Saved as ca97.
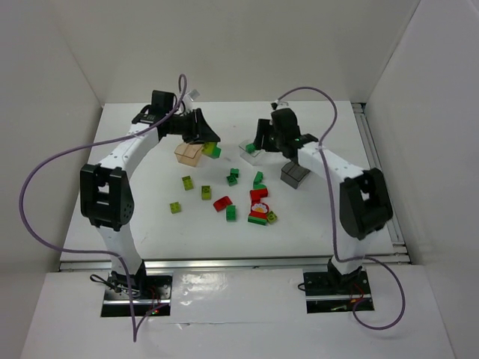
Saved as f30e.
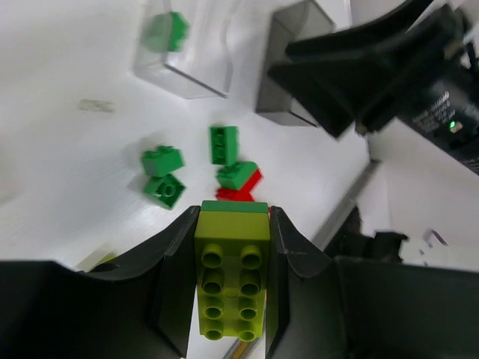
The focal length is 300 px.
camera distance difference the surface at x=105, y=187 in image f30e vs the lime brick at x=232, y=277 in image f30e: 6.2 inches
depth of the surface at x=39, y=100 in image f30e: 9.4 inches
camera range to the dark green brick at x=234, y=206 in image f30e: 5.4 inches
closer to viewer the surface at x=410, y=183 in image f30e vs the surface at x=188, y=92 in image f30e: The surface at x=188, y=92 in image f30e
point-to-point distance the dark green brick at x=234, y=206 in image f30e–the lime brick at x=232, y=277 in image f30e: 1.2 inches
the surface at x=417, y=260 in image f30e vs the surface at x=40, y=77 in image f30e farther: The surface at x=417, y=260 in image f30e
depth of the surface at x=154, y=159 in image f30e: 11.4 inches
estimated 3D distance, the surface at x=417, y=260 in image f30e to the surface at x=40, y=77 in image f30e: 23.5 inches
